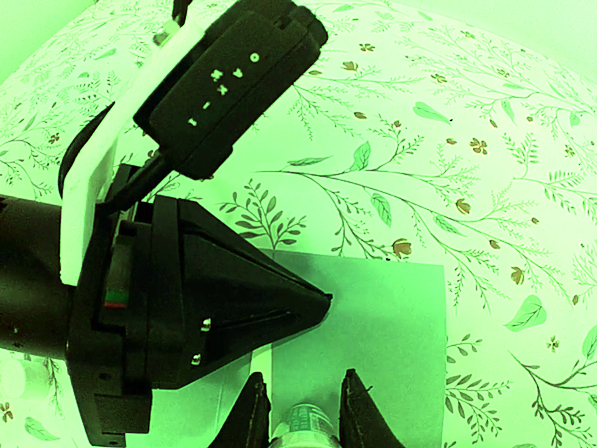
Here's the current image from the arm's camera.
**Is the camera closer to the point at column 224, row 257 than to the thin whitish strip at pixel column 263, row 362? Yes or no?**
Yes

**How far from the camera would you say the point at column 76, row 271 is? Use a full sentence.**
The picture puts the point at column 76, row 271 at a depth of 7.3 centimetres.

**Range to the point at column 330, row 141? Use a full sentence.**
The point at column 330, row 141 sits 20.8 centimetres from the camera.

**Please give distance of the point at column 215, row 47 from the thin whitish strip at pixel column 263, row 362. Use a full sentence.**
As the crow flies, the point at column 215, row 47 to the thin whitish strip at pixel column 263, row 362 is 13.4 centimetres.

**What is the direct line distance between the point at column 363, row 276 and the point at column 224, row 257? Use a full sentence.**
The 3D distance between the point at column 363, row 276 and the point at column 224, row 257 comes to 8.3 centimetres.

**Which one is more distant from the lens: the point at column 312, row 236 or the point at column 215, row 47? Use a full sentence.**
Comparing the point at column 312, row 236 with the point at column 215, row 47, the object at greater depth is the point at column 312, row 236.

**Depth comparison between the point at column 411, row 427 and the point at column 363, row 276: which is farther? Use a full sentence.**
Measured from the camera, the farther of the point at column 411, row 427 and the point at column 363, row 276 is the point at column 363, row 276.

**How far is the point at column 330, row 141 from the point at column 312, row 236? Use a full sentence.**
The point at column 312, row 236 lies at a distance from the point at column 330, row 141 of about 7.2 centimetres.

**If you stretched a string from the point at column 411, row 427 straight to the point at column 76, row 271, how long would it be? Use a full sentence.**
Measured in 3D, the distance from the point at column 411, row 427 to the point at column 76, row 271 is 15.4 centimetres.

